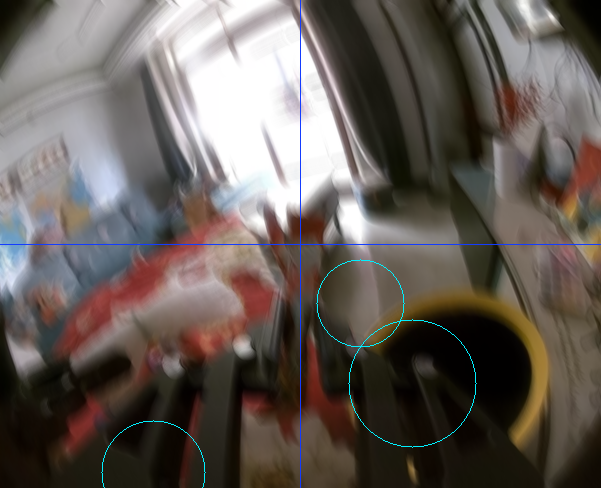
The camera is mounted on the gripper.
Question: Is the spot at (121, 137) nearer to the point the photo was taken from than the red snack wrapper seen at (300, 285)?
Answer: No

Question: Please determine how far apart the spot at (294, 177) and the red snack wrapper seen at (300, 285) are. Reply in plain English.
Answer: distance from the spot at (294, 177) to the red snack wrapper seen at (300, 285) is roughly 2.53 m

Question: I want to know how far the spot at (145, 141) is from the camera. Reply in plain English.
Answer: The spot at (145, 141) has a depth from the camera of 2.61 m.

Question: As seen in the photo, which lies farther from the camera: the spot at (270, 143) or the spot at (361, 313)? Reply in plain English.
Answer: As for the spot at (270, 143) and the spot at (361, 313), the farther away is the spot at (270, 143).

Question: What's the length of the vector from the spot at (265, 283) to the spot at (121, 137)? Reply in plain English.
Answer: The straight-line distance between the spot at (265, 283) and the spot at (121, 137) is 3.54 m.

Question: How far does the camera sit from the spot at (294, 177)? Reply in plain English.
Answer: The distance between the lens and the spot at (294, 177) is 2.50 m.

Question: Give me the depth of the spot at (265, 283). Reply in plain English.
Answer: Along the camera's viewing axis, the spot at (265, 283) is 0.38 m out.

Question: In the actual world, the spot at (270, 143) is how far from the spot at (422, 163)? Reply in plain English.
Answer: Taking depth into account, the spot at (270, 143) and the spot at (422, 163) are 1.54 m apart.

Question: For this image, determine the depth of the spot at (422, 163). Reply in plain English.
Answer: The estimated depth of the spot at (422, 163) from the camera is 1.67 m.

